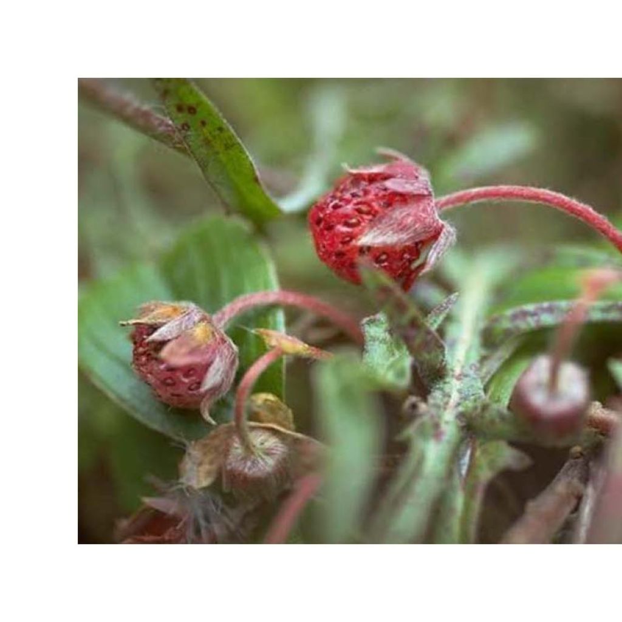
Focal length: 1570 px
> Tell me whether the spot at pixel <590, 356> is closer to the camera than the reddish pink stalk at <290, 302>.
No.
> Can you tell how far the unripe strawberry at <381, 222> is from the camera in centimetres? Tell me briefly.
13.2 cm, roughly.
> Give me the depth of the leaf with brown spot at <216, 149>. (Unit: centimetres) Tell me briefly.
14.3 cm.
